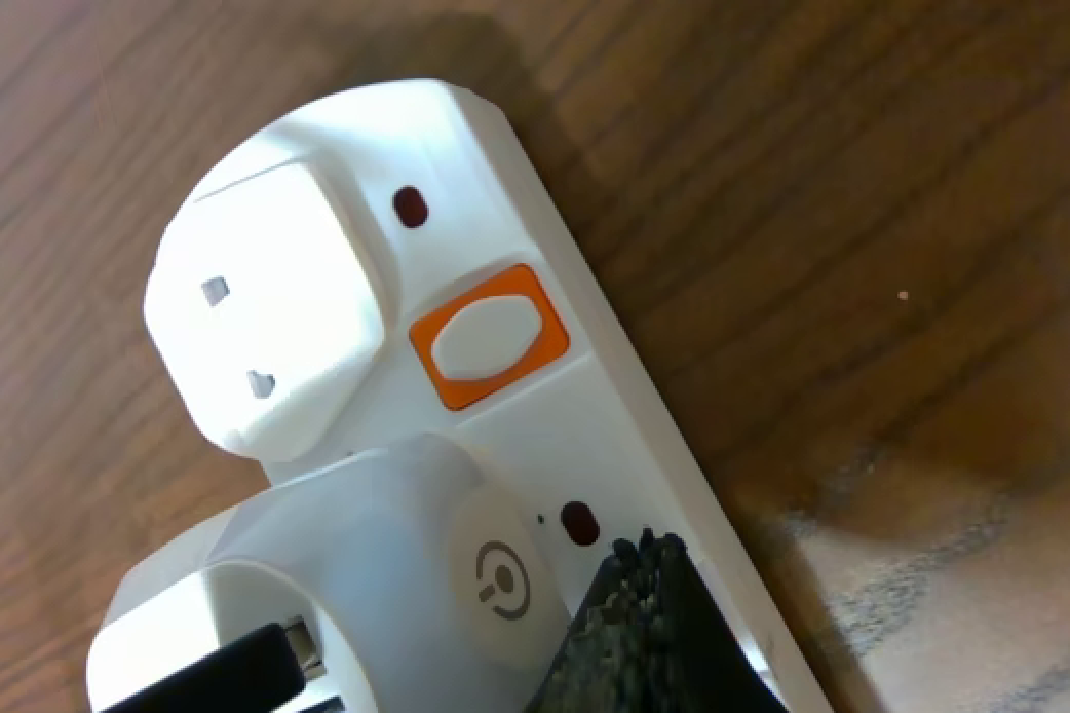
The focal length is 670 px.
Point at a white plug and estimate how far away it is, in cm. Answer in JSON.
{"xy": [265, 327], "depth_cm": 10.9}
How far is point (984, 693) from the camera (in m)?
0.11
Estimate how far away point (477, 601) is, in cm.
7.5
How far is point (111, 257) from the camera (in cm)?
16.4
